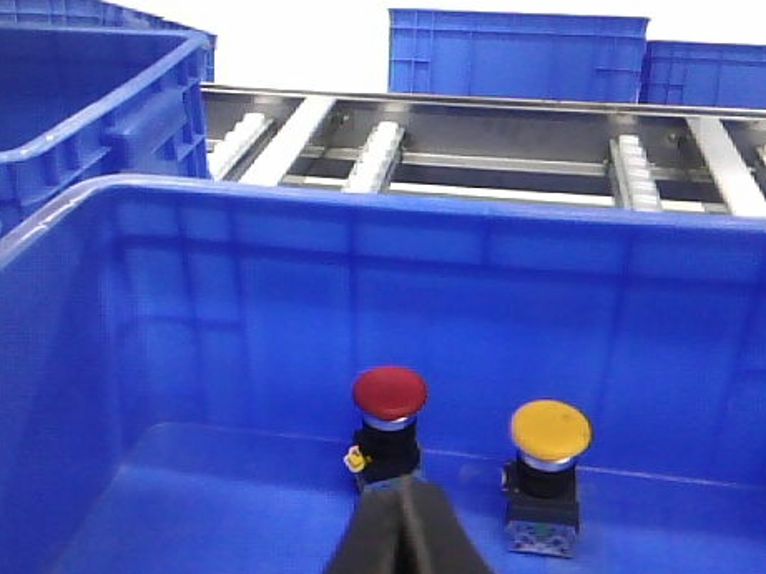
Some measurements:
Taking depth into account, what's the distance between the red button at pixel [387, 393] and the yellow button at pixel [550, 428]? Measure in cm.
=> 8.2 centimetres
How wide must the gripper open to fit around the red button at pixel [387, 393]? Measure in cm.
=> 3.7 centimetres
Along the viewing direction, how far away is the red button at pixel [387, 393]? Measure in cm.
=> 40.8 centimetres
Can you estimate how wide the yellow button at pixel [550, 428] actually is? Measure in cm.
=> 3.7 centimetres
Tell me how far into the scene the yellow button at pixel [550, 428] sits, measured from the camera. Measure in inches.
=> 15.2 inches
